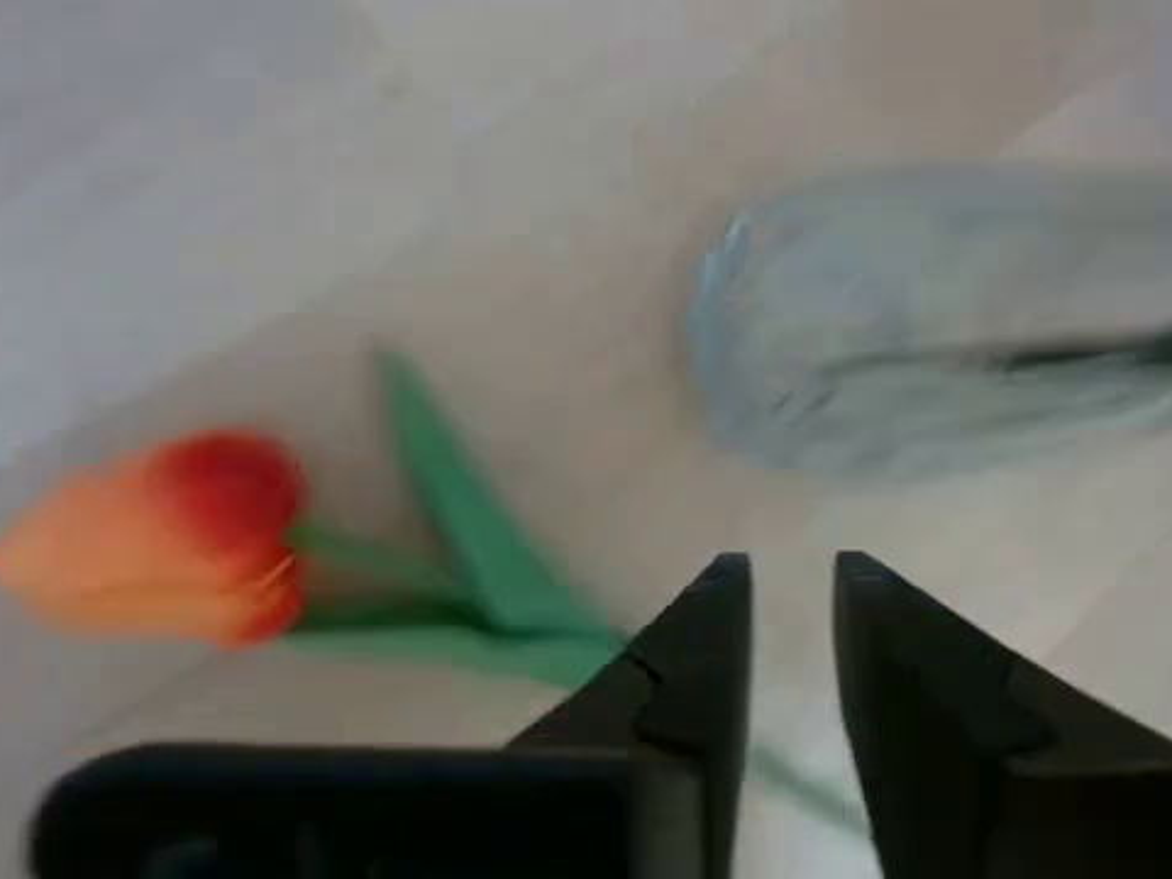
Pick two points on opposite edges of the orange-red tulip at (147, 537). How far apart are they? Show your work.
Physical span ≈ 3.6 cm
Edge pixels: (147, 448), (147, 633)
Span in the image = 633 − 448 = 185 px
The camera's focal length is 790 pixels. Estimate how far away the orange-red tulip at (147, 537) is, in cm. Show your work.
Distance = focal length × physical span / span in the image = 790 × 3.6 / 185 = 15.4 cm
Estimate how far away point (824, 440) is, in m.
0.220
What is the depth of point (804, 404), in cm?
21.6
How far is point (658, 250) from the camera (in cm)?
19.3
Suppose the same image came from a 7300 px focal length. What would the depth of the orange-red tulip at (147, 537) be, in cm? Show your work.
Distance = focal length × physical span / span in the image = 7300 × 3.6 / 185 = 142.1 cm
